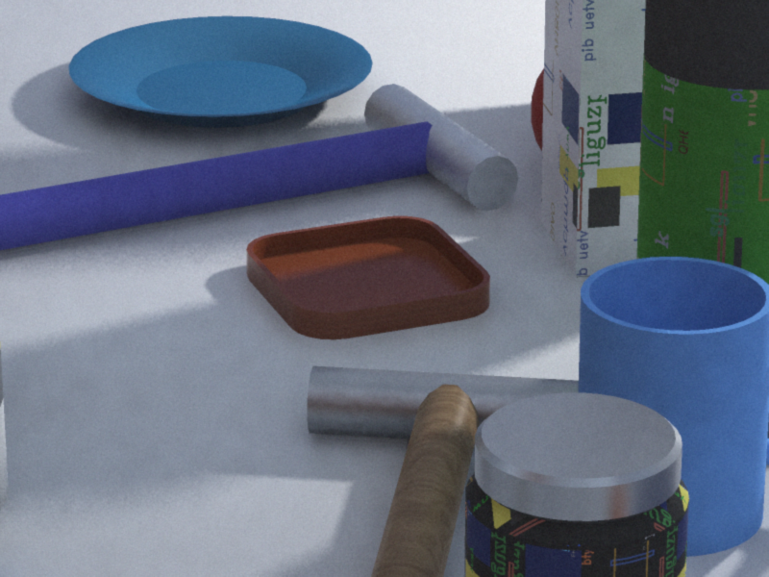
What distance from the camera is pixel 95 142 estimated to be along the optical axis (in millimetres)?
1502

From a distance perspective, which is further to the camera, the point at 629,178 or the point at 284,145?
the point at 284,145

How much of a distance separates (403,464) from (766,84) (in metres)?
0.20

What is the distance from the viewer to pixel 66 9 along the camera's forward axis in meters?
1.69

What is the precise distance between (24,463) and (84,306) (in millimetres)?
150

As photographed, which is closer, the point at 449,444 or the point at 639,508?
the point at 639,508

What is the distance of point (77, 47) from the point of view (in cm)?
163.4

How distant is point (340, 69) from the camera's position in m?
1.56

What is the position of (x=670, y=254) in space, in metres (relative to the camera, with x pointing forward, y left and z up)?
(1.167, -0.109, 0.013)

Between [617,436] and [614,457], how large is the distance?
1.4cm

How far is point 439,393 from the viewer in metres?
1.18

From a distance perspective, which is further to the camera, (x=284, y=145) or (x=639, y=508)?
(x=284, y=145)

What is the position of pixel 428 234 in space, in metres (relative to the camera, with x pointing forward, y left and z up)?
(1.375, -0.020, 0.024)

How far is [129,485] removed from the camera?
3.822ft

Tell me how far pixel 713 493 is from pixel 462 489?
0.307ft

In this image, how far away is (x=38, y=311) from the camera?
1.31 meters

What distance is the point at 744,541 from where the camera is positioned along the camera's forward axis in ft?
3.68
